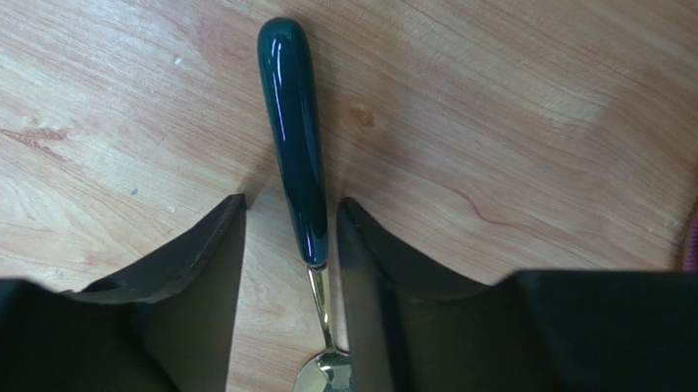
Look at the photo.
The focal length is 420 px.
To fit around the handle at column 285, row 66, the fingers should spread 0.014 m.
